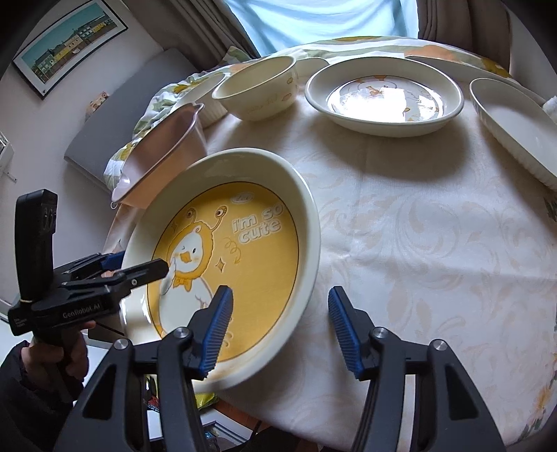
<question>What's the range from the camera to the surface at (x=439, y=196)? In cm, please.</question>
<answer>10.9 cm</answer>
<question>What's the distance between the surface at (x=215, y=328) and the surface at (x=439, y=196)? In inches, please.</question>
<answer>5.9 in</answer>
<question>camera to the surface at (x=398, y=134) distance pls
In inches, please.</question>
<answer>5.1 in</answer>
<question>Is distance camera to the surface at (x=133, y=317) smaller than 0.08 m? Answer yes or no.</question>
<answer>no</answer>
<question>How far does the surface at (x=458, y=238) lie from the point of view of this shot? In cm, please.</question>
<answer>9.4 cm</answer>
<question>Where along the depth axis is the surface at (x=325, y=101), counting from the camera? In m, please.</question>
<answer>0.191 m</answer>
